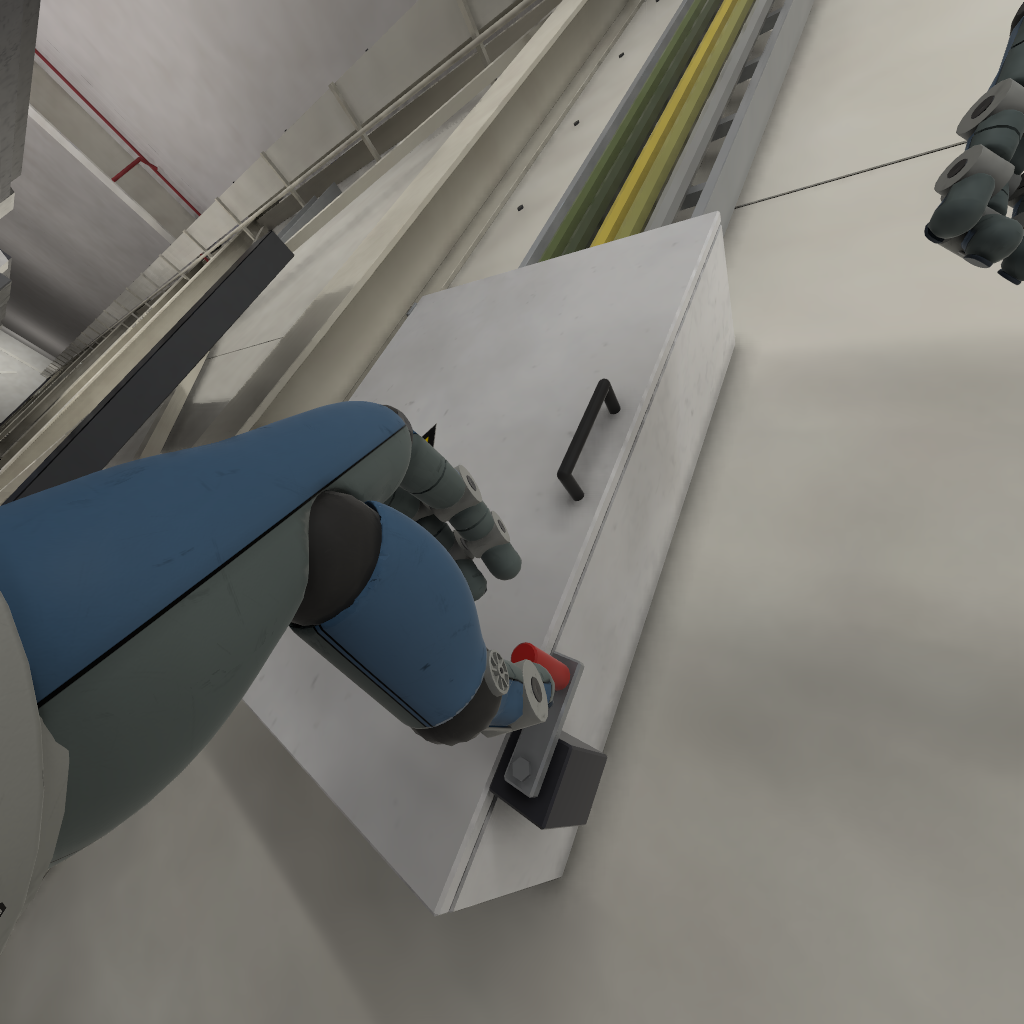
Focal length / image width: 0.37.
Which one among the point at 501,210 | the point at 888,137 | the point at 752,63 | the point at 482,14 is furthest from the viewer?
the point at 482,14

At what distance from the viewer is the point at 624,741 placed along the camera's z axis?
517mm

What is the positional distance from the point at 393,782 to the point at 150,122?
33.009ft

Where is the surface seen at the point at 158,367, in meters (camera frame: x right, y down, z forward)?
(-0.691, -0.282, 0.805)

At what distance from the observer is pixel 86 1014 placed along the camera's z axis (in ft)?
2.28

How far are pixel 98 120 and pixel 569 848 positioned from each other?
37.252 ft

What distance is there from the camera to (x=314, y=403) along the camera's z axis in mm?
1389

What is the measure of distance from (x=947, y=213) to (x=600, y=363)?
0.32 meters

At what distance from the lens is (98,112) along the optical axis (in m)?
6.38

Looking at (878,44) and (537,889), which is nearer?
(537,889)

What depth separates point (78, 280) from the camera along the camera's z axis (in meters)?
12.92

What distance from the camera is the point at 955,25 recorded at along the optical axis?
0.92 metres

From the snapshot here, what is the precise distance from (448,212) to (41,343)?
115.461 ft

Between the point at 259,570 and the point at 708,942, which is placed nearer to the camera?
the point at 259,570

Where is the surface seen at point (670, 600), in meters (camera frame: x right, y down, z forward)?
(0.222, 0.124, 0.578)

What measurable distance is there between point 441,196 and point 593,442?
1.73 meters

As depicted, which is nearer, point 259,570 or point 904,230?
point 259,570

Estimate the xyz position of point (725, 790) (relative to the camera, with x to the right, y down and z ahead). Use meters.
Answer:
(0.231, 0.302, 0.446)

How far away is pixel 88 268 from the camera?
38.775 ft

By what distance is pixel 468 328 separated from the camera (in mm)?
780

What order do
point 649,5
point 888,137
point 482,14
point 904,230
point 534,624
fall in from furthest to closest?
1. point 482,14
2. point 649,5
3. point 888,137
4. point 904,230
5. point 534,624

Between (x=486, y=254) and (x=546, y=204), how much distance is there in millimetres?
282

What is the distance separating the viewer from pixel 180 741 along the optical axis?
2.85 inches
